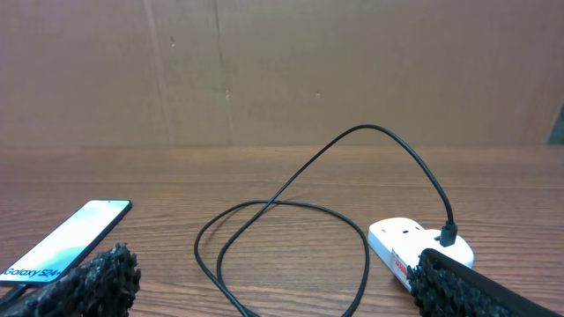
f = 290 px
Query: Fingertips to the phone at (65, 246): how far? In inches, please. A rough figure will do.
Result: 15 inches
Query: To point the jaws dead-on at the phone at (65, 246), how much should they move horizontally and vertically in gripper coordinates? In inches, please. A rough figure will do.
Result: left 11 inches, then down 7 inches
